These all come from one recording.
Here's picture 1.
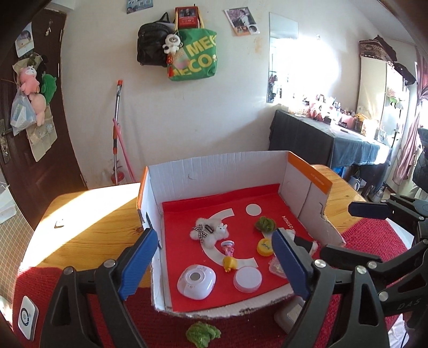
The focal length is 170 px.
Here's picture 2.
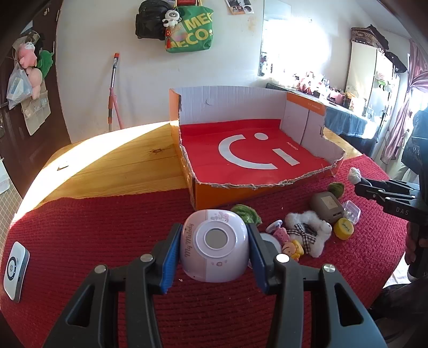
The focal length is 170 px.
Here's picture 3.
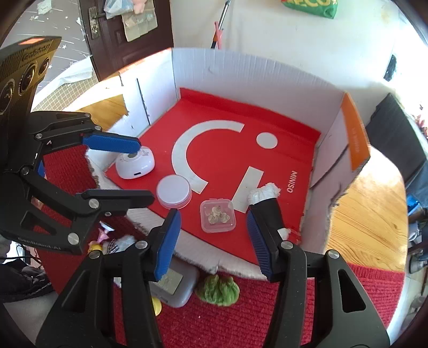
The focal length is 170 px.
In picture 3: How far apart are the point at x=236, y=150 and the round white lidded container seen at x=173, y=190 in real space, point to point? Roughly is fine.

About 94 mm.

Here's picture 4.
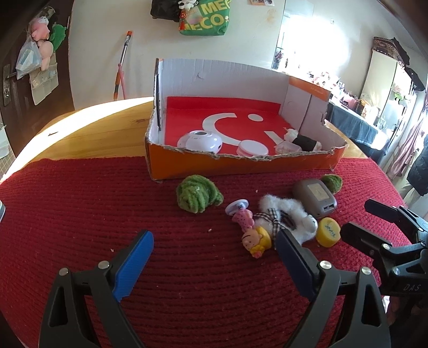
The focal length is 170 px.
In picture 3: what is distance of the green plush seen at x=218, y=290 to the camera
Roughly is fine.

Looks like 118 mm.

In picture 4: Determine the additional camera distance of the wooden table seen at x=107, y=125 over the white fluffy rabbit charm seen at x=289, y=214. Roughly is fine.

Looks like 111 mm.

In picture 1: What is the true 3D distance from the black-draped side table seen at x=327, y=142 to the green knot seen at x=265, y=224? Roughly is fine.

That's roughly 834 mm.

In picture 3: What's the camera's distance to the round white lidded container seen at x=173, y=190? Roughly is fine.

Close to 168 mm.

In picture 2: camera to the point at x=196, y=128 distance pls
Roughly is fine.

Looks like 391 mm.

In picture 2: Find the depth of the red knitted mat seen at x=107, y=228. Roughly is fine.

Around 182 mm.

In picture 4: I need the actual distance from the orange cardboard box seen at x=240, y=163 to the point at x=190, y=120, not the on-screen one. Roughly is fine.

Best guess: 164 mm.

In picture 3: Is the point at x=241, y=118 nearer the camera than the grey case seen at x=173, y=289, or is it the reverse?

The grey case seen at x=173, y=289, it seems.

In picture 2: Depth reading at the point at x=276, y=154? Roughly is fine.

The camera is 345 mm from the point at x=276, y=154.

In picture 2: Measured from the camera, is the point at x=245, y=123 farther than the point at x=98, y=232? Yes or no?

yes

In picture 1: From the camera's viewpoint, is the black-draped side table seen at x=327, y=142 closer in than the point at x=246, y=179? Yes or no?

no

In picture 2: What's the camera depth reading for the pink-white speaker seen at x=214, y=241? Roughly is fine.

I'd estimate 93 mm.

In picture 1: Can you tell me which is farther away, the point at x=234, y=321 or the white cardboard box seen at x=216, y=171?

The white cardboard box seen at x=216, y=171 is the more distant one.

